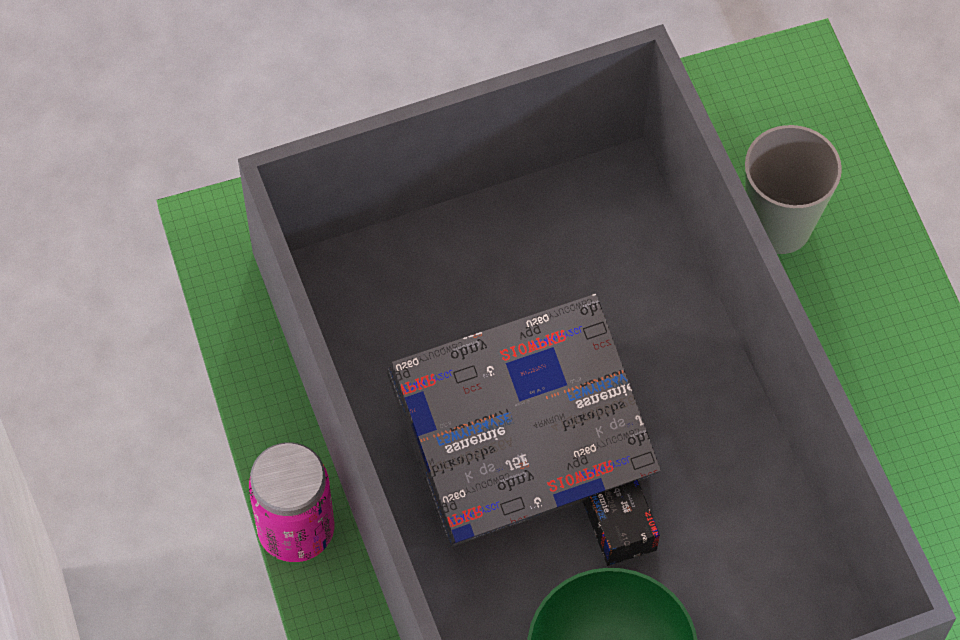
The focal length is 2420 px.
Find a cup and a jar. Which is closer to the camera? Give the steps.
Cup: at (791, 180), depth ≈ 225.2 cm
Jar: at (291, 502), depth ≈ 201.1 cm
Comparison: 201.1 < 225.2
Answer: jar
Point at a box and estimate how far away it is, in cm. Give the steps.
Pixel: (522, 420)
Endpoints: (416, 456), (628, 382)
Span in pixels = √((628 − 416)² + (456 − 382)²) = 225 px
Real span ≈ 19.5 cm
Distance = focal length × real span / span in pixels = 2420 × 19.5 / 225 = 209.7 cm
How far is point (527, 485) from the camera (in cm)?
207.7
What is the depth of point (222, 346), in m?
2.207
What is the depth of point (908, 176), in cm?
324.3
